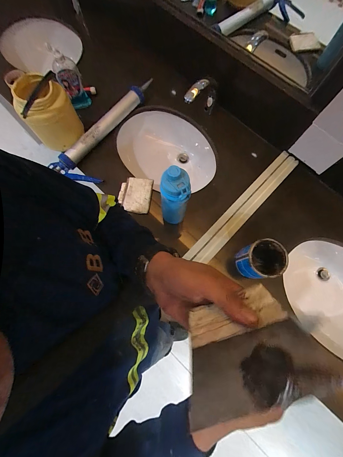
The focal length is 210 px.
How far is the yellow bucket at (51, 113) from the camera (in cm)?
67.9
